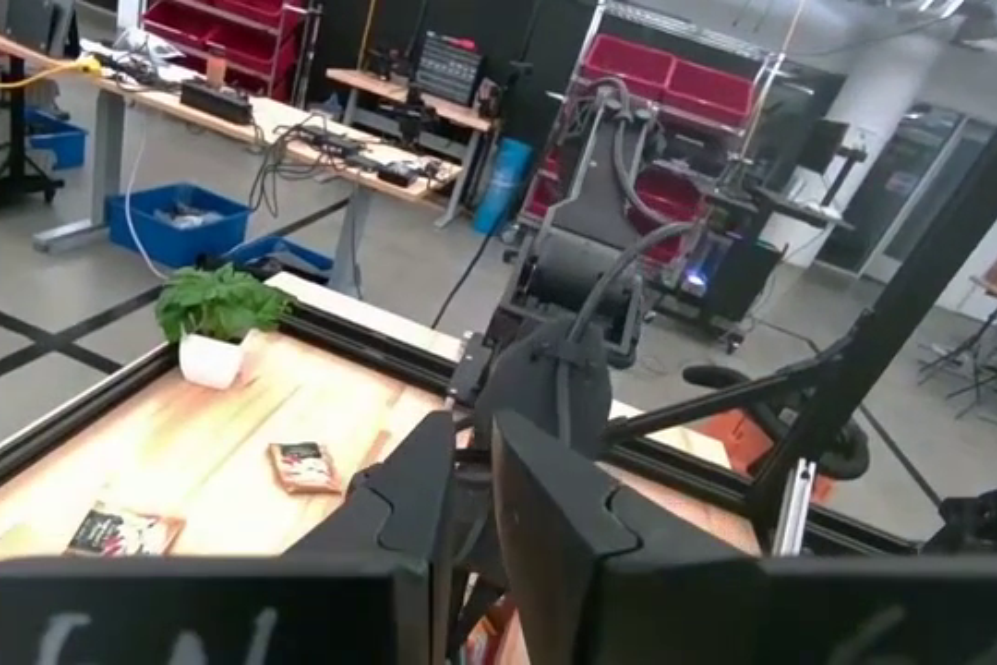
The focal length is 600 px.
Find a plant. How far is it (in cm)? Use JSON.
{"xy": [220, 305], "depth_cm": 62.8}
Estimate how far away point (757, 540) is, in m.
0.73
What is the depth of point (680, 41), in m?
4.08
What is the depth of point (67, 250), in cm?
264.8
